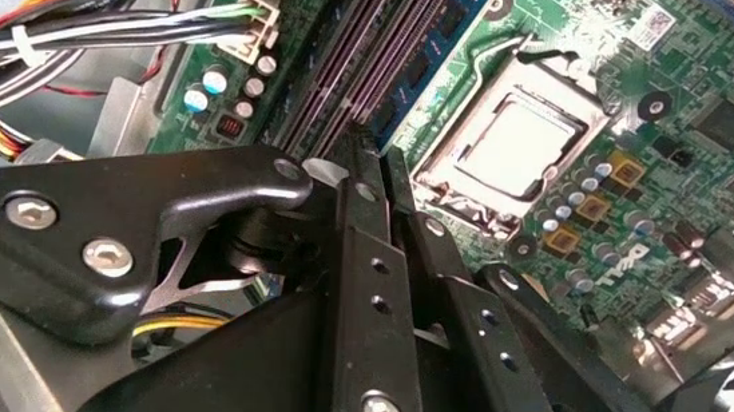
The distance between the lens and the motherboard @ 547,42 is 17.8 cm.
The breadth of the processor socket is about 6.5 cm.
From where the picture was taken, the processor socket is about 19.1 cm away.
